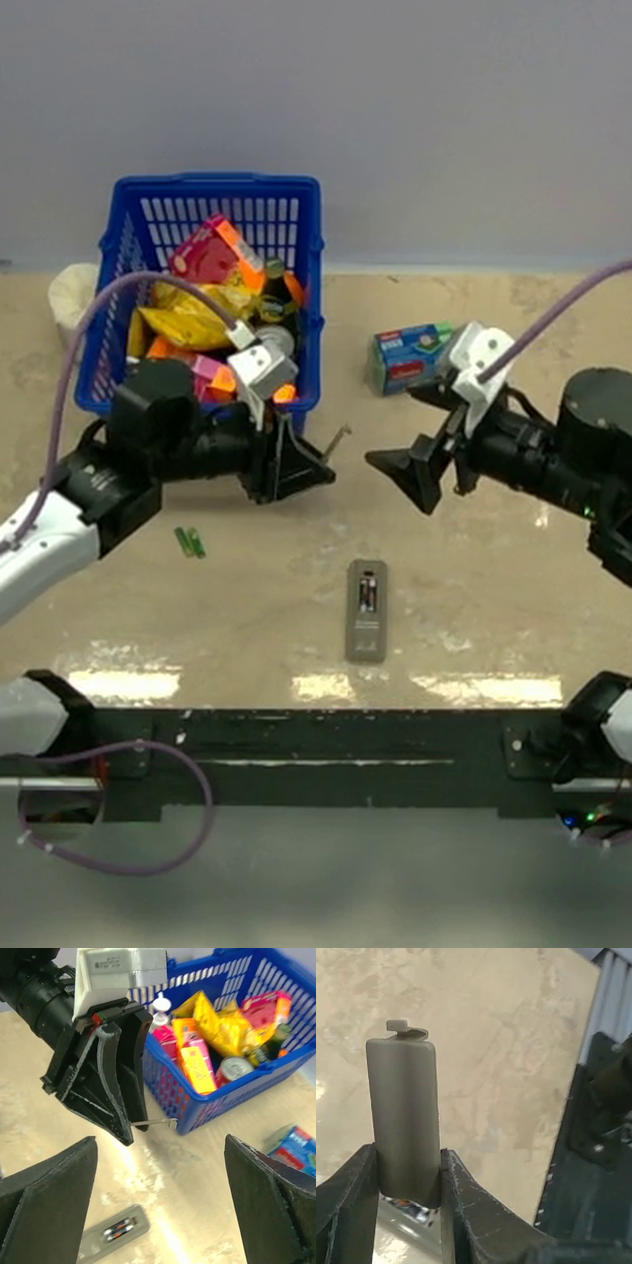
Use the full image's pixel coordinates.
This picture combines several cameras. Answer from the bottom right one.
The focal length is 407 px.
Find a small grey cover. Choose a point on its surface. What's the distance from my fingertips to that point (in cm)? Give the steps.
Where the fingertips would meet: pixel (409, 1156), depth ≈ 14.8 cm
Small grey cover: pixel (401, 1102), depth ≈ 12.3 cm
Ahead = object depth - fingertip depth = 12.3 - 14.8 = -2.5 cm
Right of the fingertips ≈ -0.1 cm
Down from the fingertips ≈ -2.1 cm
Total distance = √(ahead² + right² + down²) = √((-2.5)² + (-0.1)² + (-2.1)²) = 3.3 cm
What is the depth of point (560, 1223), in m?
0.435
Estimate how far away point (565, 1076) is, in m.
0.532
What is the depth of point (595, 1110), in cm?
51.2
